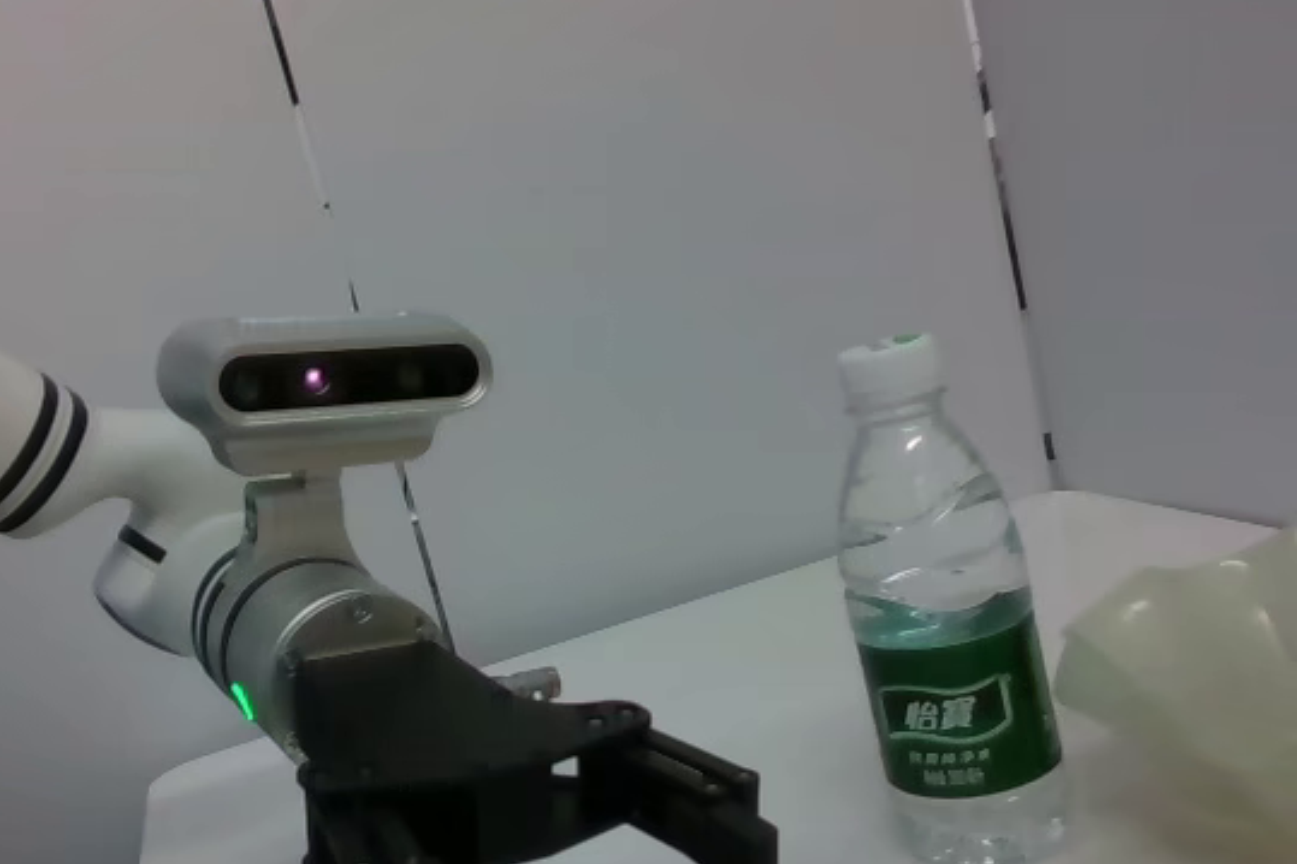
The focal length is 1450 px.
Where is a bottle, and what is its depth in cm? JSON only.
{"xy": [937, 576], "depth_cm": 46.6}
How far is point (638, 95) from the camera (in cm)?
86.3
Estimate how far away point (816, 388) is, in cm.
91.4
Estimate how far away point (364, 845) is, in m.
0.360
